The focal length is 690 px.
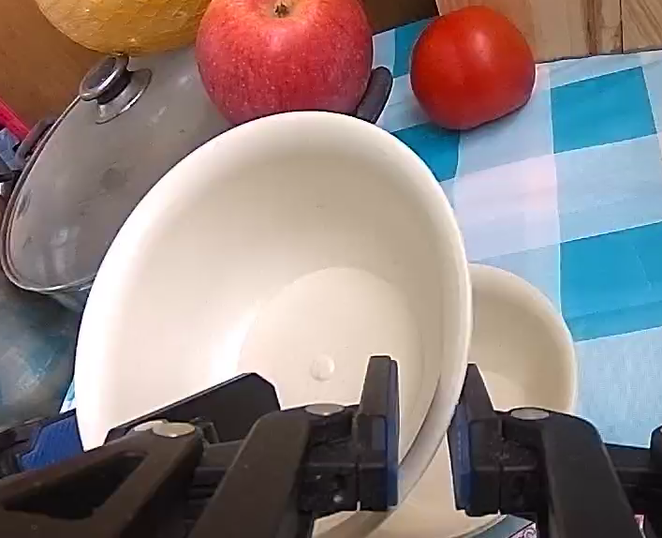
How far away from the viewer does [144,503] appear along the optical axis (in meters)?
0.075

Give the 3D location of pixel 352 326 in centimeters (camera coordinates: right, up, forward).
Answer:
(0.5, -1.5, 18.1)

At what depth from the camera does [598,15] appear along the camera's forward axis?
1.182ft

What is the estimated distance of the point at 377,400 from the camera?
11.6 centimetres

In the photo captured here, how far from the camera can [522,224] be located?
13.45 inches

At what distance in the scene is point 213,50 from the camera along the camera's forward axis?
302mm

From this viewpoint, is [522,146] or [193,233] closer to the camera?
[193,233]

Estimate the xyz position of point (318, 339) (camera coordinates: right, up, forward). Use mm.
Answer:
(-3, -19, 186)

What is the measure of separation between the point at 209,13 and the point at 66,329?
0.967 feet

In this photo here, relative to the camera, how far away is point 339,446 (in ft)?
0.336

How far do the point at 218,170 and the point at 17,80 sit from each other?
0.578m

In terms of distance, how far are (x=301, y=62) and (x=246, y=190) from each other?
0.130m

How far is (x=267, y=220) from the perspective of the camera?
18.8 centimetres

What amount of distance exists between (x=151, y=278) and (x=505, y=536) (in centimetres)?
16.8

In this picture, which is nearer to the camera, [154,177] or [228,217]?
[228,217]

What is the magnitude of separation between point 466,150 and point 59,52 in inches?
16.60

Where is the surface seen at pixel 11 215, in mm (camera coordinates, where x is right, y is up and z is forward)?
(-238, 36, 481)

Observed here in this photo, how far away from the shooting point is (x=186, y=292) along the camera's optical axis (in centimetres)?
19.2

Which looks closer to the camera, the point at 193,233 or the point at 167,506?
the point at 167,506

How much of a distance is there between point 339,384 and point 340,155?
0.058 m

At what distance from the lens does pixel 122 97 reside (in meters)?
0.422

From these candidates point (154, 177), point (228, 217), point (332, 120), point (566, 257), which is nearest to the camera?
point (332, 120)

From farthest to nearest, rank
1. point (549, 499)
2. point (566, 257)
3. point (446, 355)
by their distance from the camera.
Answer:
point (566, 257), point (446, 355), point (549, 499)
